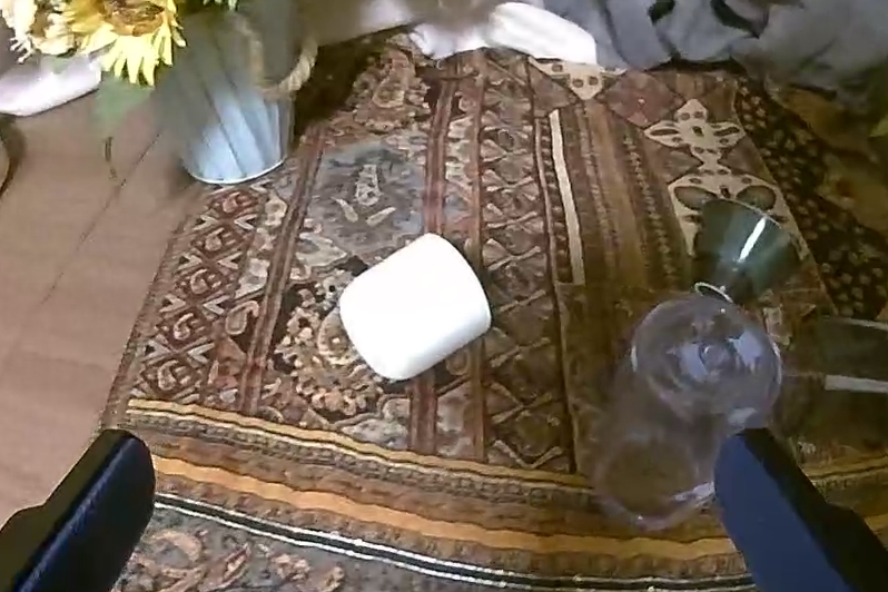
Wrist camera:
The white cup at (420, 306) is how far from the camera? Roughly 366 mm.
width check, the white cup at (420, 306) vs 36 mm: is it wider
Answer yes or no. Yes.
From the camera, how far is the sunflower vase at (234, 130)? The camera is 494 mm from the sunflower vase at (234, 130).
